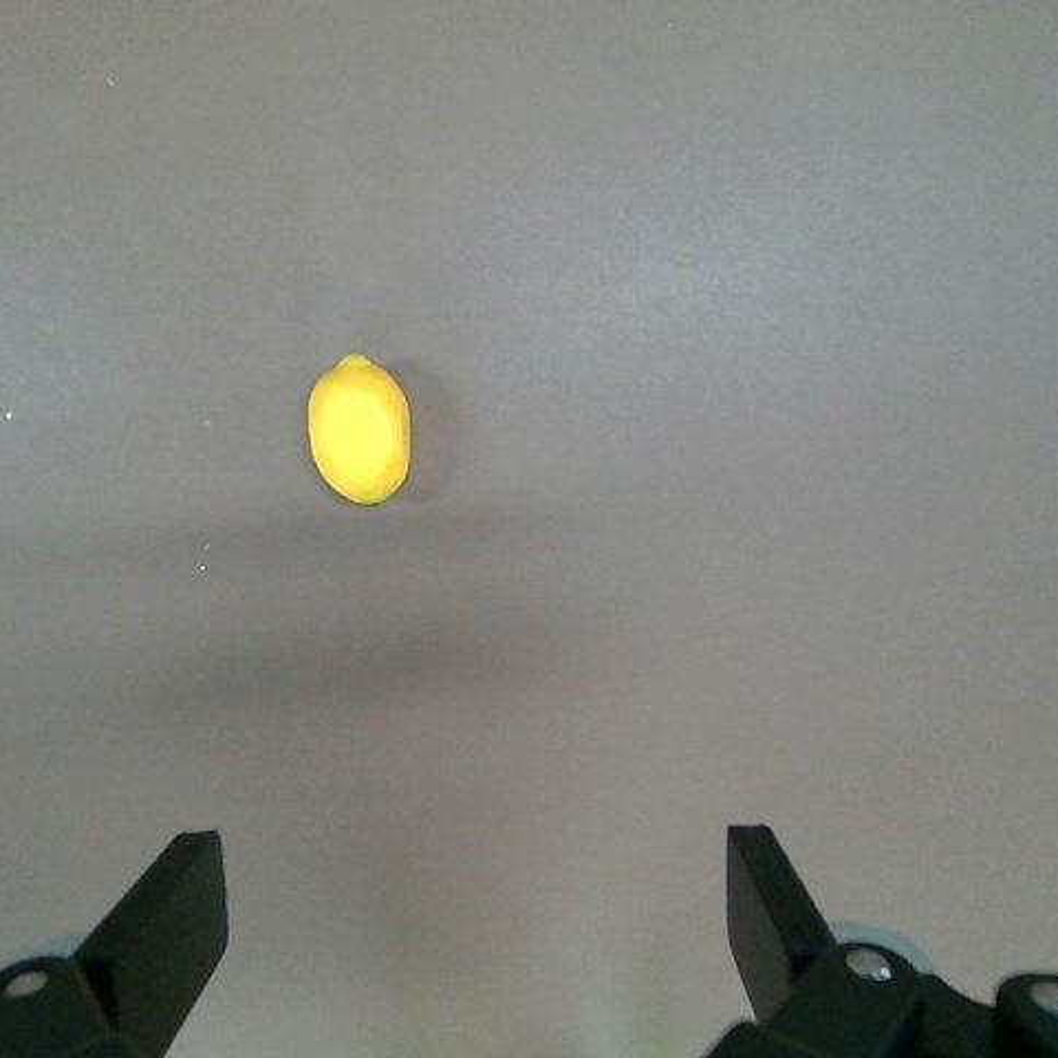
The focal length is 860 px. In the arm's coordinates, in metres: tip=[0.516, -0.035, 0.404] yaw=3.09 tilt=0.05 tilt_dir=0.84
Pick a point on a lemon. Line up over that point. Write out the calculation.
Lemon: pixel (358, 408)
Going straight down, the gripper lands at: (531, 525)
Gap right in the picture ≈ -0.099 m
Gap up in the picture ≈ 0.078 m
Picture right, in the arm's axes = (cos(yaw), sin(yaw)) = (cos(3.09), sin(3.09)) = (-0.999, 0.052)
Picture up, in the arm's axes = (-sin(yaw), cos(yaw)) = (-0.052, -0.999)
Move = gap right × picture right + gap up × picture up = -0.099 × (-0.999, 0.052) + 0.078 × (-0.052, -0.999) = (0.095, -0.083) m
Target = tip + move = (0.516, -0.035) + (0.095, -0.083) = (0.611, -0.118) m
Length of the move = √(0.095² + (-0.083)²) = 0.126 m
Already lined up (within 0.02 m)? 0.126 ≥ 0.02, so no
